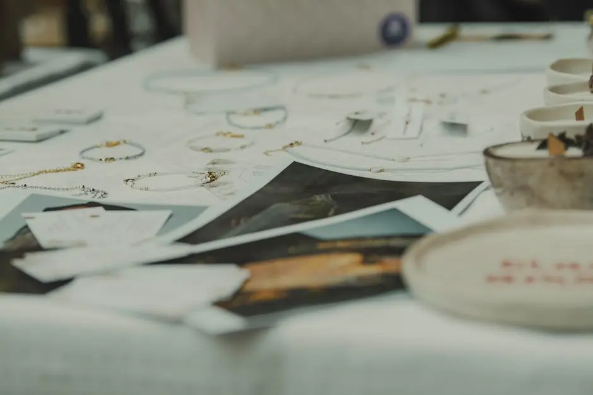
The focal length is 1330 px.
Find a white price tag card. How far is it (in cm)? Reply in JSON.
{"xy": [94, 260], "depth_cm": 70.3}
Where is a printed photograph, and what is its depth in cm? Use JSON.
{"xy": [317, 200], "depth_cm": 79.1}
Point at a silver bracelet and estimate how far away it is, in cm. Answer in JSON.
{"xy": [195, 176], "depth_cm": 86.4}
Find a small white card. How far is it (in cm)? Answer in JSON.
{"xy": [156, 288], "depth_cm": 66.6}
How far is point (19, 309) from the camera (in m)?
0.657
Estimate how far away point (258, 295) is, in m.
0.651
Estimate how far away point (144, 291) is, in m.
0.665
